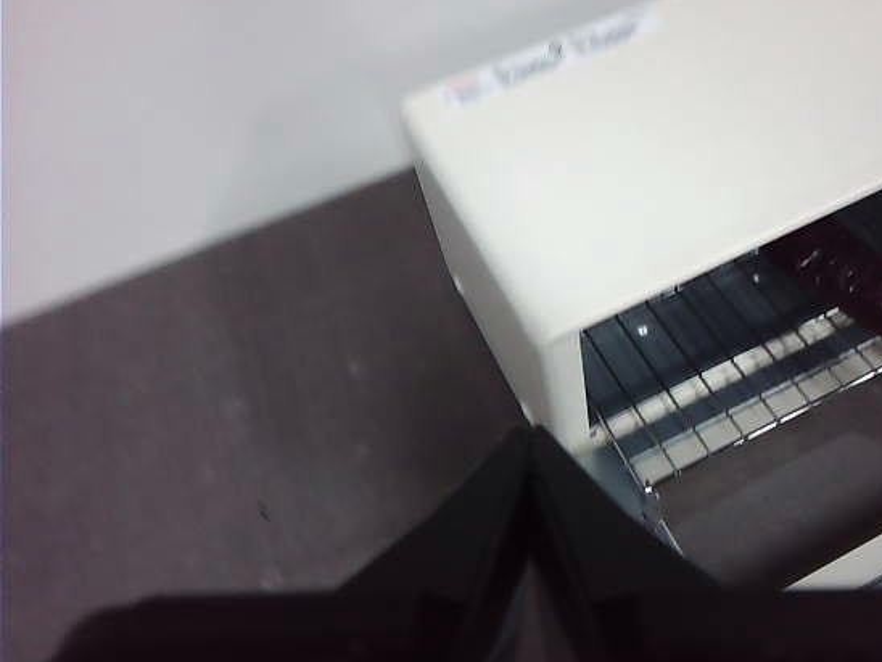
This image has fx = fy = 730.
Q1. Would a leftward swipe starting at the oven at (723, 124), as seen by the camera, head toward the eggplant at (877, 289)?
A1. no

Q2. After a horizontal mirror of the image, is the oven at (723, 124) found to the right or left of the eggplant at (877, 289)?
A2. right

